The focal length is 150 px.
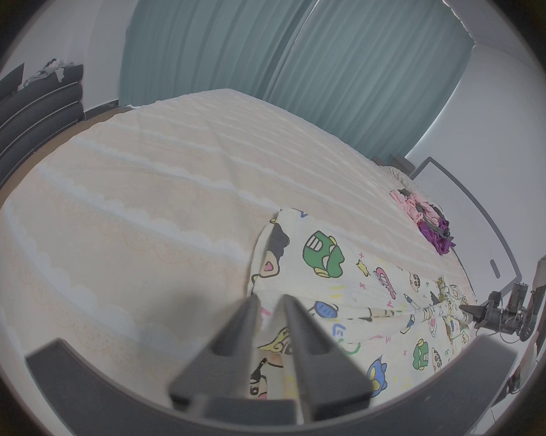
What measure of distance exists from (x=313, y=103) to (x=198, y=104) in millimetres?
1210

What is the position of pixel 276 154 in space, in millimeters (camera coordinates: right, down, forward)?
(8, -129, 299)

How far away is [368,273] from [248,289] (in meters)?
0.134

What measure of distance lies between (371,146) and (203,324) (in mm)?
1976

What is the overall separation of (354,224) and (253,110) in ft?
1.842

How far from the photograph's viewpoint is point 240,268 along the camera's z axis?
11.6 centimetres

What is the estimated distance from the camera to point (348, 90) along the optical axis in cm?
104.2

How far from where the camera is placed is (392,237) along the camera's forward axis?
293 millimetres

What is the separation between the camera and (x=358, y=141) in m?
1.410

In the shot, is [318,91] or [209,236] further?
[318,91]

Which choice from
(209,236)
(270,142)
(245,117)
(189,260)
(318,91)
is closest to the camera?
(189,260)

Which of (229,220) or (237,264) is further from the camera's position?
(229,220)

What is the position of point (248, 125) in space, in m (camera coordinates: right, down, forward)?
(-0.066, -0.251, 0.372)

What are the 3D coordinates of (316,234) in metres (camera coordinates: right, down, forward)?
(0.042, 0.016, 0.144)

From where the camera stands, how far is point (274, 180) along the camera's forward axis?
0.224 metres

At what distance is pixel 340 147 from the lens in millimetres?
771

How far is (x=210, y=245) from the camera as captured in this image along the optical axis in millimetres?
119

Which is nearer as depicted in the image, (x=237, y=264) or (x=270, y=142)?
(x=237, y=264)

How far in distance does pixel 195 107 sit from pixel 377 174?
931mm

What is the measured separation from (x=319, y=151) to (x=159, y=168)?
45.6 cm

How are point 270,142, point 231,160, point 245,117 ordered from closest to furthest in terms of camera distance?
point 231,160, point 270,142, point 245,117

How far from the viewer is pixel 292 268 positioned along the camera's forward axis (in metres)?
0.111

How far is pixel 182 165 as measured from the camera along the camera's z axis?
16.6 centimetres
